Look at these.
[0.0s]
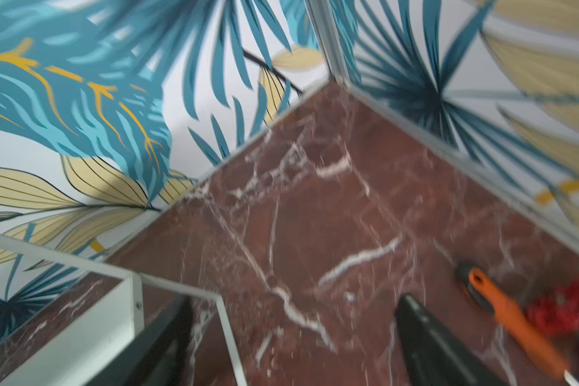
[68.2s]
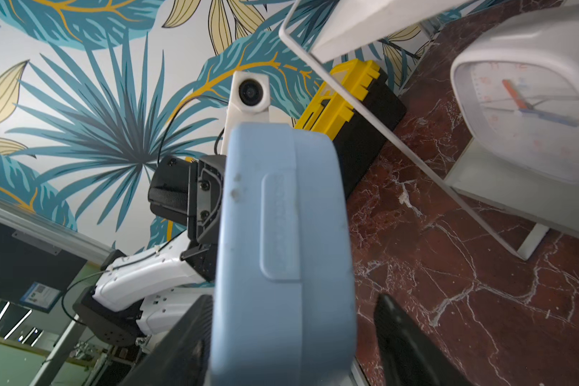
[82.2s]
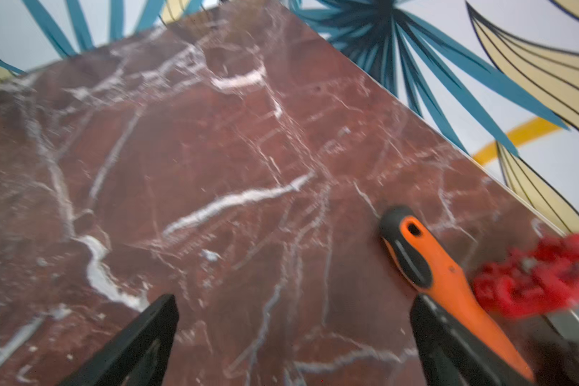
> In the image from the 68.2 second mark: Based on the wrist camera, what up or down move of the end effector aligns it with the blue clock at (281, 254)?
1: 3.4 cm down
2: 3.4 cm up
2
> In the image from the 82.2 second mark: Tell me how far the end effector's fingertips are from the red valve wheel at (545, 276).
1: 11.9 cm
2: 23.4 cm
1
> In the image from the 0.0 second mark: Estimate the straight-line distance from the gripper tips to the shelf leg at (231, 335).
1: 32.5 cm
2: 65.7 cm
1
